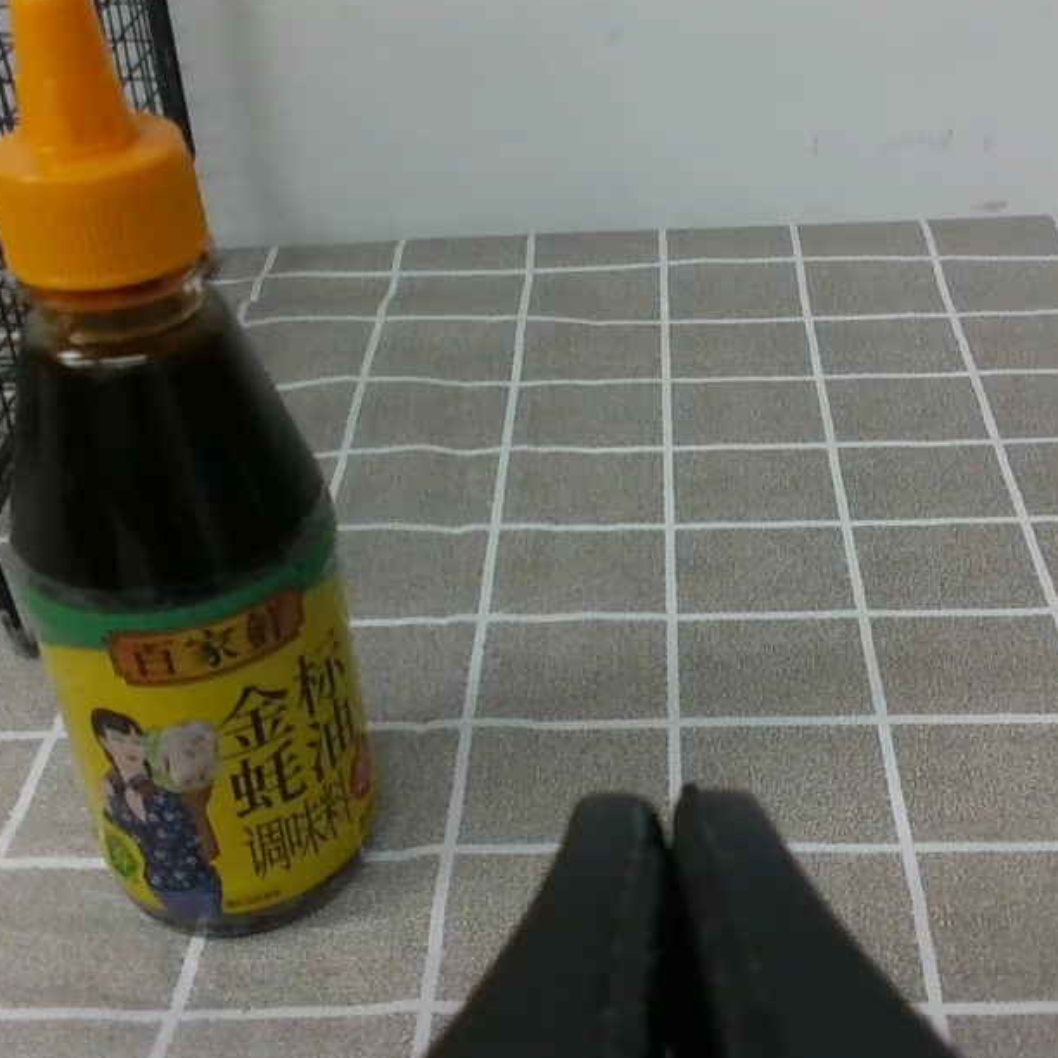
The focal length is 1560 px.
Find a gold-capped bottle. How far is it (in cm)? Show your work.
Pixel: (172, 495)
Opposite edges: (14, 471), (293, 422)
Size in the image = √((293 − 14)² + (471 − 422)²) = 283 px
Physical size ≈ 4.8 cm
Distance from the camera = focal length × physical size / size in the image = 1560 × 4.8 / 283 = 26.5 cm
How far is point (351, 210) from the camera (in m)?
0.600
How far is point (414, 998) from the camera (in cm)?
30.7
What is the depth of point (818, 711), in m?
0.371
